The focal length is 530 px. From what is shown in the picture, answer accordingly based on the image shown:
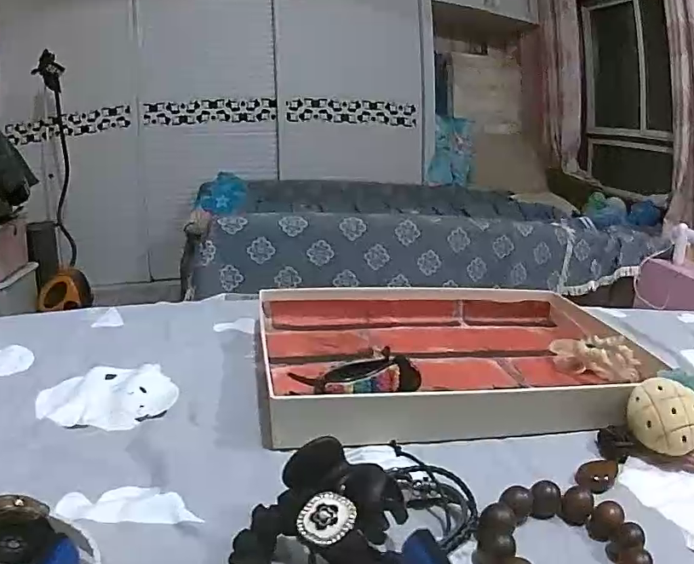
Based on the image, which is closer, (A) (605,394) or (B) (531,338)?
(A) (605,394)

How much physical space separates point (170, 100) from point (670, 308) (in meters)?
3.048

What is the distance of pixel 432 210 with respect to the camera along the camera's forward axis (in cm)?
300.1

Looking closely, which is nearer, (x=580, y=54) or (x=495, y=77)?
(x=580, y=54)

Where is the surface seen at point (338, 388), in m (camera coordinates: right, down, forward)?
(-0.005, 0.069, 0.338)

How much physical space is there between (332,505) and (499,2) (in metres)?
4.134

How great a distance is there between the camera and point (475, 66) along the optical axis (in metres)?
3.677

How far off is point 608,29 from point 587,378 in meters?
3.688

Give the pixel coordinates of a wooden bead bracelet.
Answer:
(564,552)

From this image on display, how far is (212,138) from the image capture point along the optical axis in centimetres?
333.9

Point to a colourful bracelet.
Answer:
(364, 375)

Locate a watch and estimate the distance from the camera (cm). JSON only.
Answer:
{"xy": [11, 531], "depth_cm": 17.2}

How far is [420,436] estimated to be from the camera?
12.21 inches

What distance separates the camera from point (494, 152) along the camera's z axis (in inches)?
146.73

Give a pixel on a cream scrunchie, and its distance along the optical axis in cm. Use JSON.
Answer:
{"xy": [599, 358], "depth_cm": 41.1}

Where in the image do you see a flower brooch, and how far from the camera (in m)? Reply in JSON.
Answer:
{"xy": [322, 526], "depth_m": 0.185}

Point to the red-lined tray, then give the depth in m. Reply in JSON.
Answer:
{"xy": [441, 420], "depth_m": 0.309}

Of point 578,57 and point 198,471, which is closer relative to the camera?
point 198,471

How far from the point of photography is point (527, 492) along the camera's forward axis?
244mm

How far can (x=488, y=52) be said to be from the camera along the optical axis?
3.771 meters

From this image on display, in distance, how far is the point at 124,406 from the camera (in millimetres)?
327

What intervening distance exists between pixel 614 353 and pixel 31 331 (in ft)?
1.842

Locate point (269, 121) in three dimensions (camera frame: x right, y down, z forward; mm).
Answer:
(-473, -1090, 3398)
